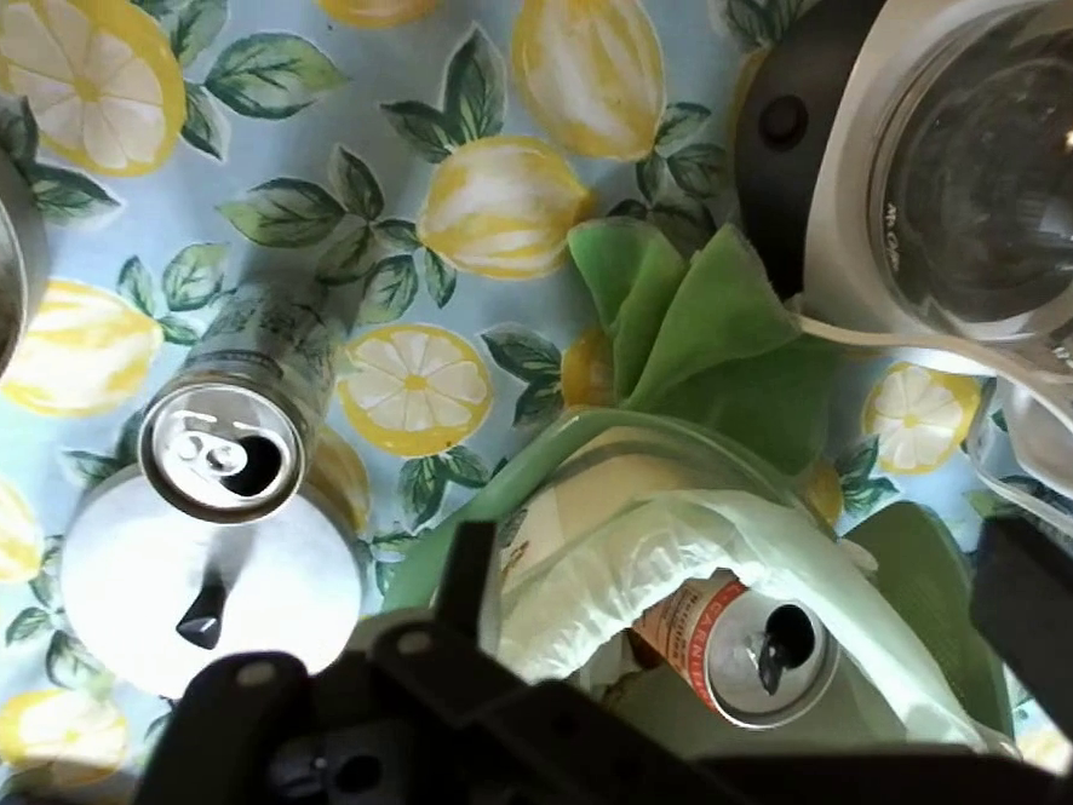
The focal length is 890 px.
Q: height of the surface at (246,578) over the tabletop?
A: 0.9 inches
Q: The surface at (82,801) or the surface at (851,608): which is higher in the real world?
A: the surface at (851,608)
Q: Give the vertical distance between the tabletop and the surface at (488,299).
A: 0.0 inches
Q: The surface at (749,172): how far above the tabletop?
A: 0.6 inches
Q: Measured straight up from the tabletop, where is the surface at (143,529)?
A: 0.8 inches
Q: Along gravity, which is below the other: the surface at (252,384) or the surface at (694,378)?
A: the surface at (694,378)
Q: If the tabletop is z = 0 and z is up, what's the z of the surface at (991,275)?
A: 2.1 inches
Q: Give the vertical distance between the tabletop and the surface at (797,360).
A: 1.5 inches
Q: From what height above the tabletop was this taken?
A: 17.3 inches
